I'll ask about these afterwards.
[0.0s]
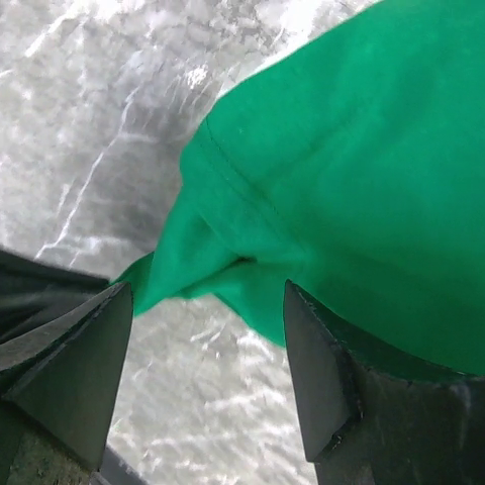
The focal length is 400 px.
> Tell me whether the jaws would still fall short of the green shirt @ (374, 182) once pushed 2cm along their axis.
yes
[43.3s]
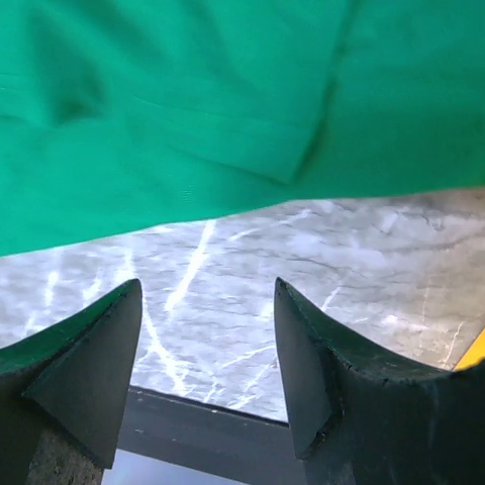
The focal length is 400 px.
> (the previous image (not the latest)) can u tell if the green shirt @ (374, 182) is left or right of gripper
right
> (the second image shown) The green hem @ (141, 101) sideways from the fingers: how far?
2.8cm left
